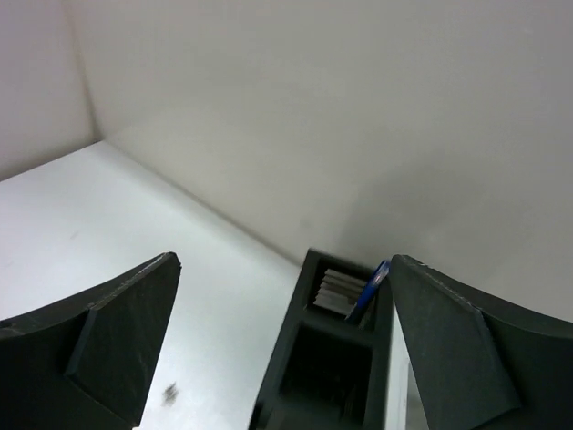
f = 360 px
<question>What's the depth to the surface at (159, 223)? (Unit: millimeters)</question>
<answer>Depth: 593 millimeters.</answer>
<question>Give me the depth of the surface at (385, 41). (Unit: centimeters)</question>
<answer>The surface at (385, 41) sits about 33 centimeters away.</answer>
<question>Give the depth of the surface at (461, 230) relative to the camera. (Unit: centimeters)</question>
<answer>Close to 39 centimeters.</answer>
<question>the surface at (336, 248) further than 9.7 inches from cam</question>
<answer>yes</answer>
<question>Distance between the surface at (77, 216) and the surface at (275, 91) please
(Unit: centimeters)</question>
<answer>Somewhere around 39 centimeters.</answer>
